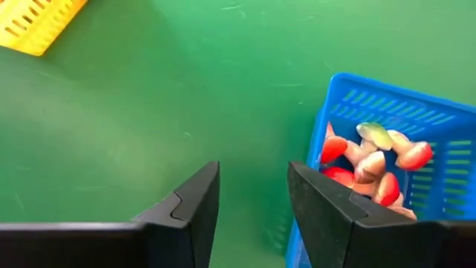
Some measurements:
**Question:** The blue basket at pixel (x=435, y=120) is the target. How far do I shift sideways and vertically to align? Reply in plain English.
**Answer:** The planar move that aligns the end effector with the blue basket at pixel (x=435, y=120) is 137 mm to the right and 3 mm up.

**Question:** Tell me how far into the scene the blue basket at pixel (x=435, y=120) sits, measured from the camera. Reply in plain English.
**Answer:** The range from the camera to the blue basket at pixel (x=435, y=120) is 177 mm.

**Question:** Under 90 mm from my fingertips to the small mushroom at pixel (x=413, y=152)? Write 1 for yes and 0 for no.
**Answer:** 0

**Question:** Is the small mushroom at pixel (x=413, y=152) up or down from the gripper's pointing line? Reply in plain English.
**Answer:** In gripper coordinates, pointing straight at the small mushroom at pixel (x=413, y=152) requires the gripper to move down.

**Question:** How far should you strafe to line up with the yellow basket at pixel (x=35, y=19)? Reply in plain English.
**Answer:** To be in line with the yellow basket at pixel (x=35, y=19), the fingertips should slide 163 mm to the left.

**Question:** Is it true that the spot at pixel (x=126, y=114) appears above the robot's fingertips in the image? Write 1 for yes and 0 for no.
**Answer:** 1.

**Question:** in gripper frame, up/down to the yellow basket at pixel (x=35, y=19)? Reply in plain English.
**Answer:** The gripper-frame vertical offset from the gripper line to the yellow basket at pixel (x=35, y=19) comes out to 73 mm up.

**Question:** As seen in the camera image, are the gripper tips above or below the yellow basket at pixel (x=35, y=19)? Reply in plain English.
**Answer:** In the camera image, the gripper tips are below the yellow basket at pixel (x=35, y=19).

